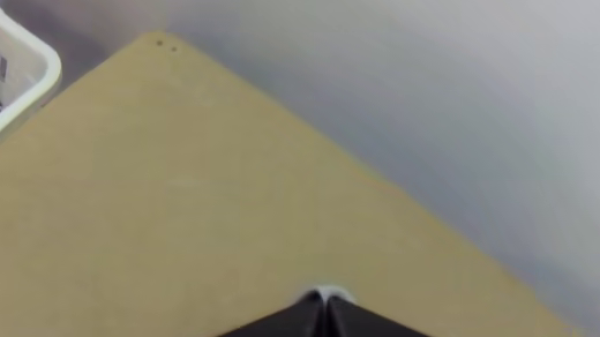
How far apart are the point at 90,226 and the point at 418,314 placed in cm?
33.4

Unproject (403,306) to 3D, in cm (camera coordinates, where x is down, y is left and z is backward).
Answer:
(14.5, -10.9, -39.3)

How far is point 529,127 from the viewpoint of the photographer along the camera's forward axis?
0.481 metres

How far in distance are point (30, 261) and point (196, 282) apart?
0.134 metres

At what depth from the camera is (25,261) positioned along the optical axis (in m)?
0.236

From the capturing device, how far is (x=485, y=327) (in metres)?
0.436

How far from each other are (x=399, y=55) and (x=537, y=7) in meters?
0.188

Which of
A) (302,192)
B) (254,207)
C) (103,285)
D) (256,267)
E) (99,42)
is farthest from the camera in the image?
(99,42)

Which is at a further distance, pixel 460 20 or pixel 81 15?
pixel 81 15

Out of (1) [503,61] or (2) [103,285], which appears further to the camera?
(1) [503,61]

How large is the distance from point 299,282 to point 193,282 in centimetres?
9.9

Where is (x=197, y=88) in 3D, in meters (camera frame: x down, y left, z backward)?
(-0.091, 0.115, -0.434)

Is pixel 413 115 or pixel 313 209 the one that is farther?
pixel 413 115

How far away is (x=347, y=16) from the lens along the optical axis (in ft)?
1.549

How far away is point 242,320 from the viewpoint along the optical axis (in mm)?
300

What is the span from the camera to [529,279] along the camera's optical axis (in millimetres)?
639

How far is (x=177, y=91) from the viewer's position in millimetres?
416

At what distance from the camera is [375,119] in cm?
55.0

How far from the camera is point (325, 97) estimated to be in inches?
21.68

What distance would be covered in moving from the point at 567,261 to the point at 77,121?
763 millimetres

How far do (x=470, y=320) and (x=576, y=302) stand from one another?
0.424 m

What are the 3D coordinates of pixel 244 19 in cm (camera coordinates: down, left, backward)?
(-20.3, 7.7, -51.0)

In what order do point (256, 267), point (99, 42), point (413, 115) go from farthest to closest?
point (99, 42), point (413, 115), point (256, 267)
